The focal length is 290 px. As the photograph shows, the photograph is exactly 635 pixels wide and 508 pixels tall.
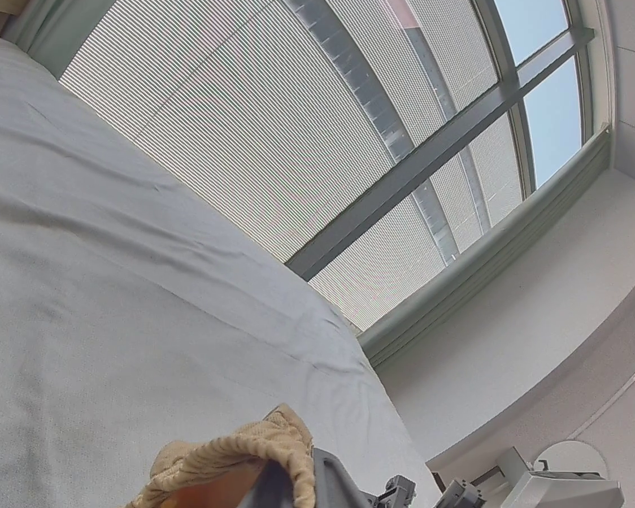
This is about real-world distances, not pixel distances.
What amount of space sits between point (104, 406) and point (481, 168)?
200.8 cm

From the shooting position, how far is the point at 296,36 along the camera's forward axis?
104.2 centimetres

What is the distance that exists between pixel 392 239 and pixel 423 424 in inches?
49.82

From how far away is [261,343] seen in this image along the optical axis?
2.088ft

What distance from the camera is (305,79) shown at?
3.772ft

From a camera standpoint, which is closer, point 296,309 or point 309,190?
point 296,309

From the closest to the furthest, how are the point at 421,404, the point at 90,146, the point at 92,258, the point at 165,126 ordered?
the point at 92,258, the point at 90,146, the point at 165,126, the point at 421,404

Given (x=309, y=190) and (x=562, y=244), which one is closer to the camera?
(x=309, y=190)

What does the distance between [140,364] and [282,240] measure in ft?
4.054

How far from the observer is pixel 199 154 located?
1.136m

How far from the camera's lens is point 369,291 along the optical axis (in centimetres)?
181.4

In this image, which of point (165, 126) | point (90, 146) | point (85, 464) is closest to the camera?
point (85, 464)

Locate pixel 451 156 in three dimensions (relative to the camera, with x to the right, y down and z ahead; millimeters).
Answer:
(695, -520, 1459)

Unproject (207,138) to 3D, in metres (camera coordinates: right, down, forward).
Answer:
(-0.434, -0.479, 1.118)

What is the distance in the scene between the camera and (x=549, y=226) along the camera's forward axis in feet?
6.485

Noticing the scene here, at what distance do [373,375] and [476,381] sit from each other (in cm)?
94.0

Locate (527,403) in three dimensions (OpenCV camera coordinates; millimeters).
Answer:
(1573, 1028, 1712)

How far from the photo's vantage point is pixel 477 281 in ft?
6.396

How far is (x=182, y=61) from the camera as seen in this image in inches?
36.49

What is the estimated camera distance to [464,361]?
1.833 m

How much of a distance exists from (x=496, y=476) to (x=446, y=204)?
2.056 meters

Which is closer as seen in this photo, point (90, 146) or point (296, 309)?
point (90, 146)

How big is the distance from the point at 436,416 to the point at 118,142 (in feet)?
7.321
